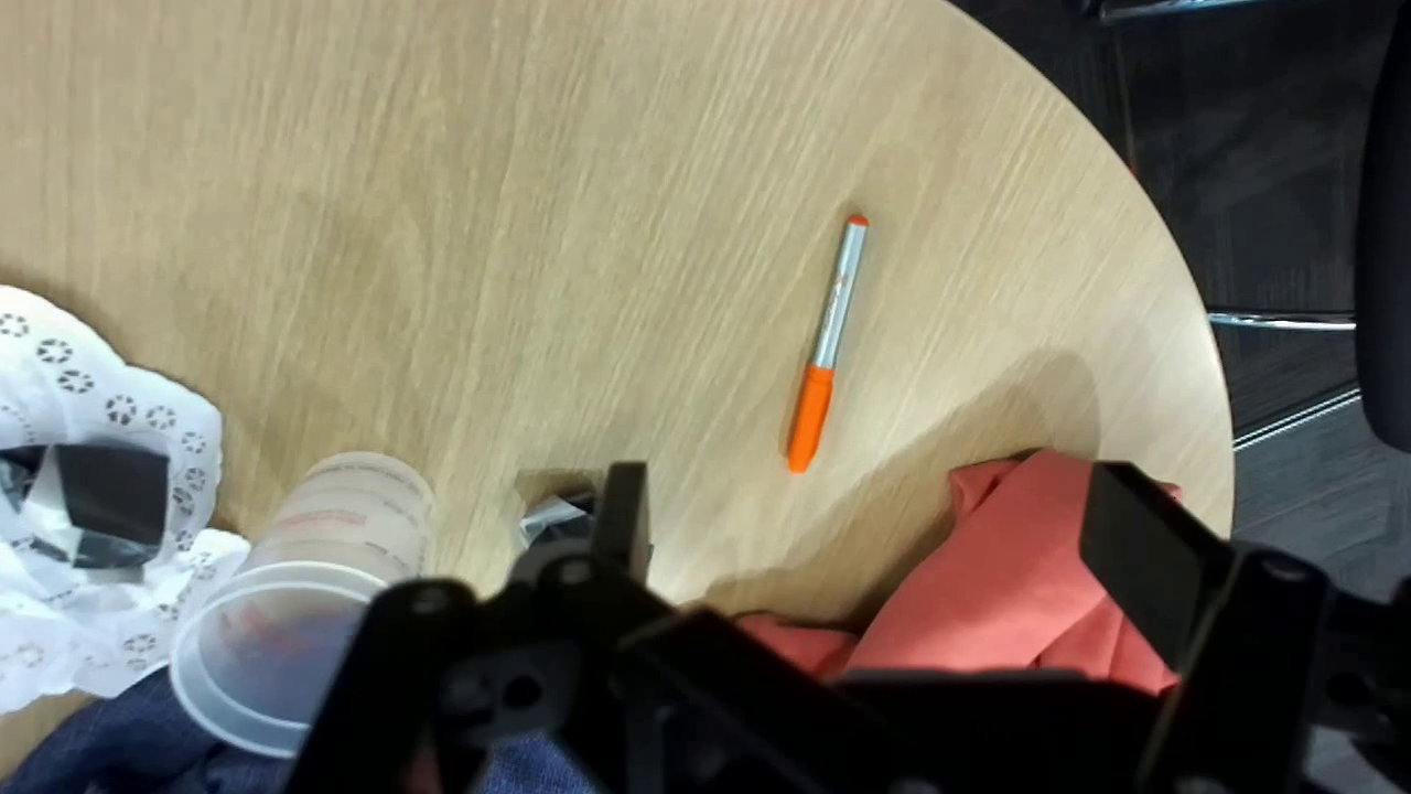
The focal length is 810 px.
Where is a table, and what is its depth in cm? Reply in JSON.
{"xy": [463, 222], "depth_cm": 34.9}
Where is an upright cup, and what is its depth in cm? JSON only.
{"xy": [332, 534], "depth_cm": 32.9}
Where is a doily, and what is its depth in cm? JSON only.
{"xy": [83, 398], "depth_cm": 35.3}
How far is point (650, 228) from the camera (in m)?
0.362
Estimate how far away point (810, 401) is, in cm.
40.1
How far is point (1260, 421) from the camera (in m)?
1.548
